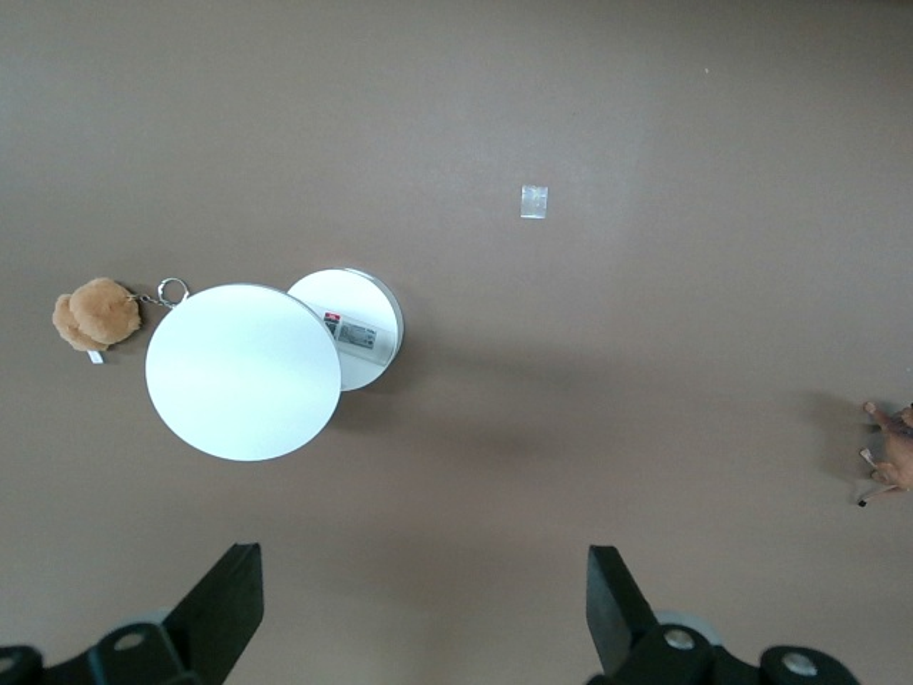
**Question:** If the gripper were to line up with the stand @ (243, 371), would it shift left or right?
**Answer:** Left

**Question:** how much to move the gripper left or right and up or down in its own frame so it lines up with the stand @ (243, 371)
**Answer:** Left by 0.126 meters, up by 0.032 meters

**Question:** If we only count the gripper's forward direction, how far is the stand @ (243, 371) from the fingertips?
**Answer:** Roughly 0.185 meters

